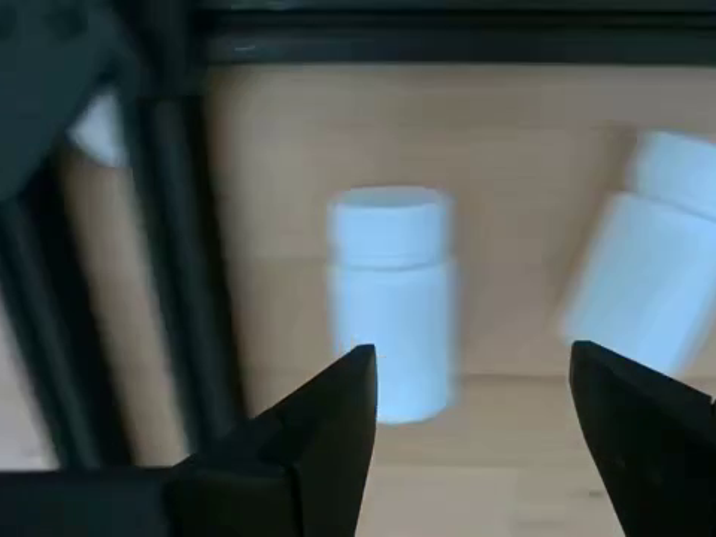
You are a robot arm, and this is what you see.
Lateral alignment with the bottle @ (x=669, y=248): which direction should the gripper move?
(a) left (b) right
b

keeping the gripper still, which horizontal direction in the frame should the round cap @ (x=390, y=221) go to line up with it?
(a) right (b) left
a

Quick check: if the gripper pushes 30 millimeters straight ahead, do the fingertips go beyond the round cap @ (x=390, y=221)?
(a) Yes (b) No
b

